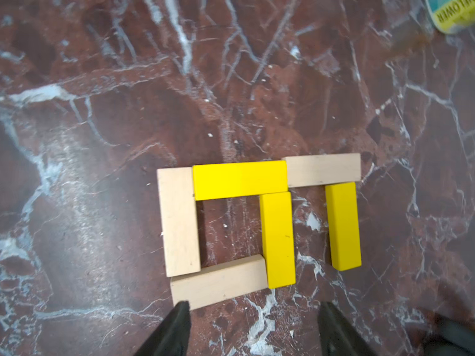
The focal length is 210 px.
Input: Find the true width of the pale wood building block seen at 329,169. I need it in cm.
Output: 2.9
Input: The yellow block seen at 342,207 — how wide is it in reality? I need it in cm.
Output: 3.3
Input: How wide is the longer pale block seen at 175,179, for grasping purposes? I need it in cm.
Output: 3.0
Input: Tell me the distance between the pale wood building block seen at 329,169 and the yellow block seen at 342,207. I need it in cm.
Output: 4.2
